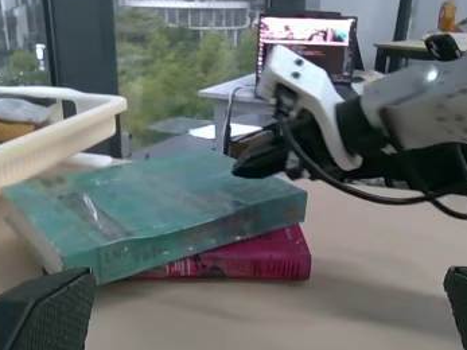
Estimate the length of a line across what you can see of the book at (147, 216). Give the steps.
True span ≈ 24.6 cm
Edge pixels: (25, 239), (303, 189)
Apparent span = √((303 − 25)² + (239 − 189)²) = 282 px
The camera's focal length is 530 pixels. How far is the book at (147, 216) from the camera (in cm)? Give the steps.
Depth = focal length × true span / apparent span = 530 × 24.6 / 282 = 46.2 cm
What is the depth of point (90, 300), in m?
0.10
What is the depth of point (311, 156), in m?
0.43
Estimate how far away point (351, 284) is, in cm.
45.1
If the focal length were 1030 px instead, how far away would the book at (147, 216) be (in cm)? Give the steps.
Depth = focal length × true span / apparent span = 1030 × 24.6 / 282 = 89.9 cm
